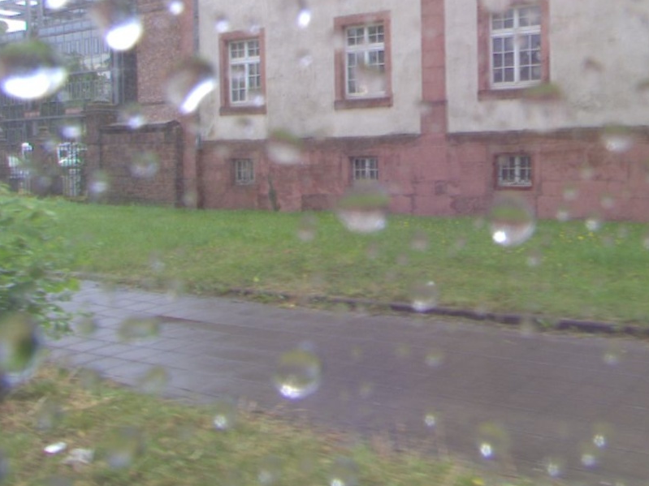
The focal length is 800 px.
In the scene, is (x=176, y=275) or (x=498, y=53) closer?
(x=176, y=275)

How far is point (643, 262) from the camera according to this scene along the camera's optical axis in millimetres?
7940

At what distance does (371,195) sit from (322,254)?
812 cm

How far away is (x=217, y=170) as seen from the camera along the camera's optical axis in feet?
69.0

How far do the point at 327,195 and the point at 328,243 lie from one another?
804 cm

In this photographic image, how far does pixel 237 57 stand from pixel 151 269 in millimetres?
12507

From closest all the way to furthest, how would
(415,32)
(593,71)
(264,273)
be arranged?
(264,273), (593,71), (415,32)

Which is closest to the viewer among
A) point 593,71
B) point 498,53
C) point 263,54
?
point 593,71

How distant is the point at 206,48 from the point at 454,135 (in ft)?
25.5

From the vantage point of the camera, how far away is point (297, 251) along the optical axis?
10221 mm

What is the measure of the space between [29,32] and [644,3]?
257 ft

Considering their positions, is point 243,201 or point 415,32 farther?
point 243,201

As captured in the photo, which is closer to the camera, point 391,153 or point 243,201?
point 391,153

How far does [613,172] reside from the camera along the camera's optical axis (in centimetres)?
1434

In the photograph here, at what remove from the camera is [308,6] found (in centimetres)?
1870

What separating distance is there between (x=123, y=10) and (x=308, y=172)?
196 ft

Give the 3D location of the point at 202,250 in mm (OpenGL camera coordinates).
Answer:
(-1589, -83, -10917)

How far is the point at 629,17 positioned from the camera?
1391 cm

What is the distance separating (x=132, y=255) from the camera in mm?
10877

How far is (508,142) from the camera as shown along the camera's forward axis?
1566 centimetres

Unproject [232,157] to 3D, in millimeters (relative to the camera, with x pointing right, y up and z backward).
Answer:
(-2280, 2102, -20613)

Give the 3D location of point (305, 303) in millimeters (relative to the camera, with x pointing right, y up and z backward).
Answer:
(-161, -539, -7570)

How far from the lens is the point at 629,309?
606 cm
